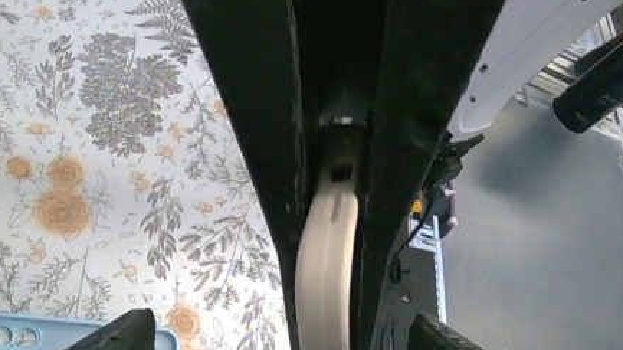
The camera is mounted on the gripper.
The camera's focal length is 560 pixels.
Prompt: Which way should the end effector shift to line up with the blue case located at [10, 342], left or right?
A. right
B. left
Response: B

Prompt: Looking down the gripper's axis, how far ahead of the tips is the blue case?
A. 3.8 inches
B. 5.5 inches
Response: B

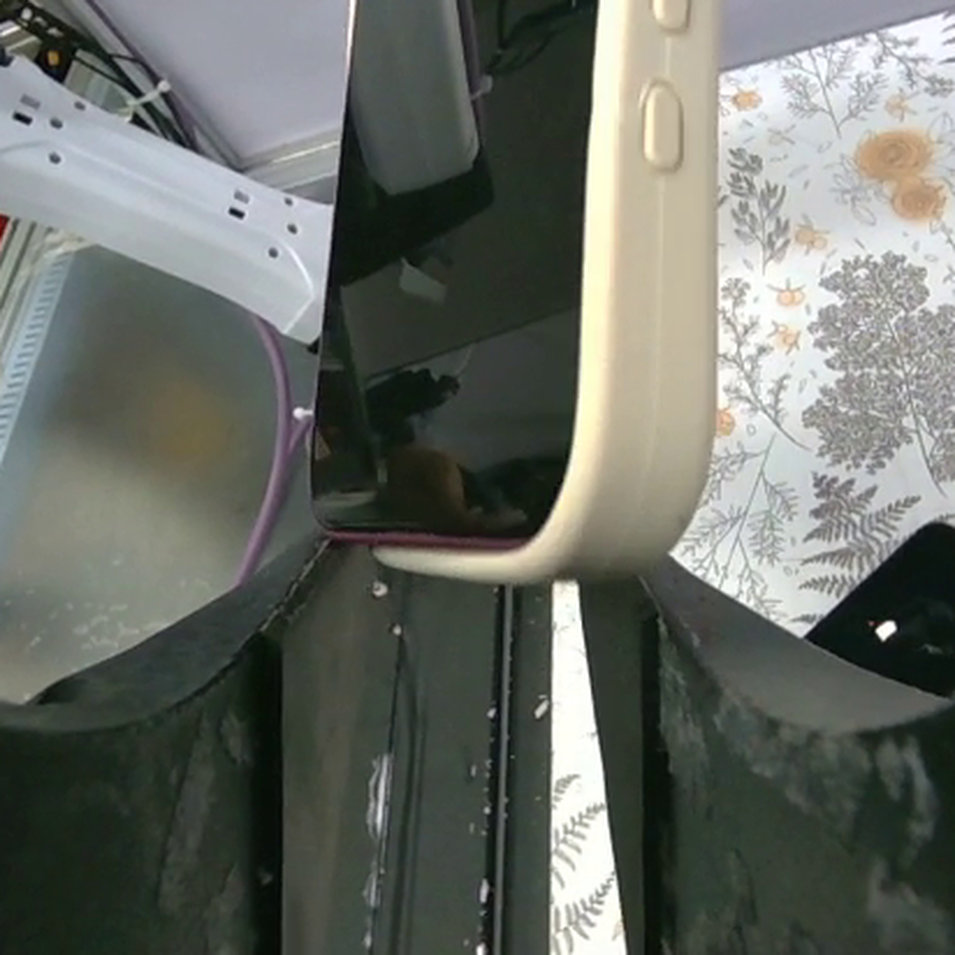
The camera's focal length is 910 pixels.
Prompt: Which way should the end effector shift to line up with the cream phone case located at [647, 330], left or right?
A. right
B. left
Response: A

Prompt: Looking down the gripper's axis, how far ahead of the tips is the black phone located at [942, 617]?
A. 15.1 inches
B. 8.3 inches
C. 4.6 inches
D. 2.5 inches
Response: C

